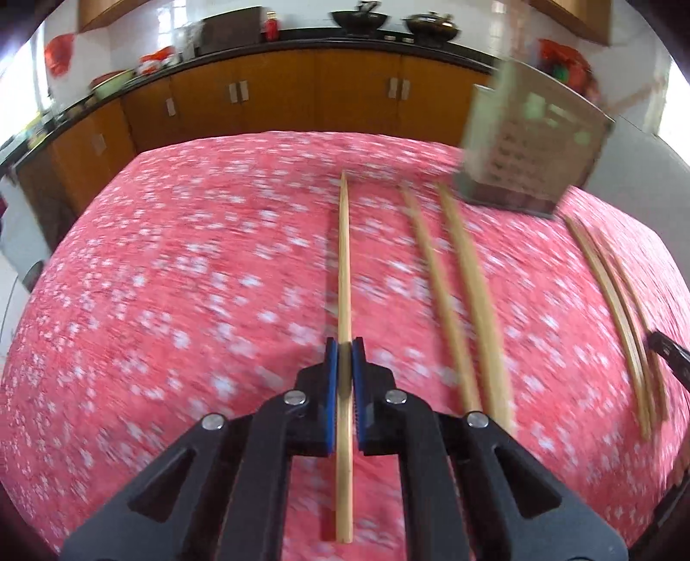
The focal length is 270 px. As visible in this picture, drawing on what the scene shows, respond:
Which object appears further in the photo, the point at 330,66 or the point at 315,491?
the point at 330,66

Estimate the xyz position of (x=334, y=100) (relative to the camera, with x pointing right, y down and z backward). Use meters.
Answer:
(-0.050, -0.885, -1.075)

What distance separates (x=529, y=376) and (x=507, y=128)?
190 millimetres

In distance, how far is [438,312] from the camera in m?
0.152

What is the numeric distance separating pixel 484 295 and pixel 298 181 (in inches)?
7.33

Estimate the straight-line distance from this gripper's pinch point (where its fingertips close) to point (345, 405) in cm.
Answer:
2.9

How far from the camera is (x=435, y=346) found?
0.138 meters

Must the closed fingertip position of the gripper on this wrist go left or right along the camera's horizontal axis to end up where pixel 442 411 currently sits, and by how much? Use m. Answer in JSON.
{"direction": "right", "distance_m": 0.049}

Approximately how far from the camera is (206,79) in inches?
35.33

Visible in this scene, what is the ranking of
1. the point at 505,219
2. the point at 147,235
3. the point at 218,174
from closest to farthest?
the point at 147,235, the point at 505,219, the point at 218,174

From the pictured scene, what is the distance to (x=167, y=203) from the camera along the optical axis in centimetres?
21.2

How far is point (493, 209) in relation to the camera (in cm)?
22.8

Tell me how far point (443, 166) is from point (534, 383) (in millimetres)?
246

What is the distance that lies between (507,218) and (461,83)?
1.262 m

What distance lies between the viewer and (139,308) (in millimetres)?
140

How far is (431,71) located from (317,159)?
3.921ft

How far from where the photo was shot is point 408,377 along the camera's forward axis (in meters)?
0.127

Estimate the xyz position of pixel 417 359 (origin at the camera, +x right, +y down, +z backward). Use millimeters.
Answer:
(39, 41, -133)

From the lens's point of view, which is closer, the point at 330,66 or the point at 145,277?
the point at 145,277

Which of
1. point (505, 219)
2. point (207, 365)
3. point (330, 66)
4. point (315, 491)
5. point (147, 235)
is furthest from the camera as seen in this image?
point (330, 66)

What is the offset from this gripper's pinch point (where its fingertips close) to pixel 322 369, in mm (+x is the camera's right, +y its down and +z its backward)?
(-7, -4, 40)

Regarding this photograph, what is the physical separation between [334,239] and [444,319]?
0.301 feet

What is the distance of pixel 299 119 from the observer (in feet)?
3.768

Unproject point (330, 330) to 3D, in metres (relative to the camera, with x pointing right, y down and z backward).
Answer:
(-0.007, 0.026, -0.142)

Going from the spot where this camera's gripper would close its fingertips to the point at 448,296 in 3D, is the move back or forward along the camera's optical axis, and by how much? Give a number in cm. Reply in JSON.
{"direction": "forward", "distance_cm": 2.8}

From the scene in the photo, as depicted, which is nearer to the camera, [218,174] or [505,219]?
[505,219]

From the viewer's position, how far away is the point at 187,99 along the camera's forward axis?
3.151ft
